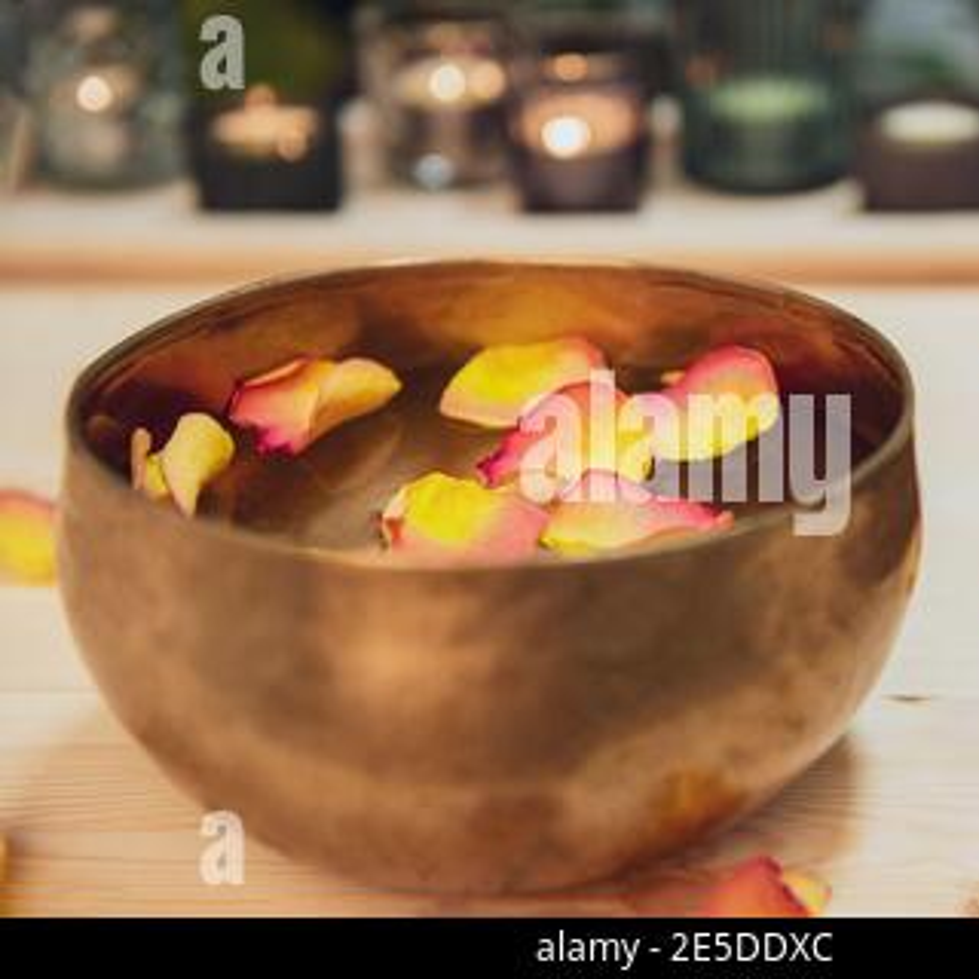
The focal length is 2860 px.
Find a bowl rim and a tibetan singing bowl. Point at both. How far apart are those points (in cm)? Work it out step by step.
Bowl rim: at (527, 564), depth ≈ 60.2 cm
Tibetan singing bowl: at (472, 650), depth ≈ 60.6 cm
Gap in the image plane ≈ 2.2 cm
Depth gap = 60.6 − 60.2 = 0.4 cm
Straight-line distance = √(gap in the image plane² + depth gap²) = √(2.2² + 0.4²) = 2.2 cm
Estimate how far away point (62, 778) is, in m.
0.71
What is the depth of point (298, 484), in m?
0.76
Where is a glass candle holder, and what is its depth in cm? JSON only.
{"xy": [582, 133], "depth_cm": 116.7}
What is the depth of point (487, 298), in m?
0.78
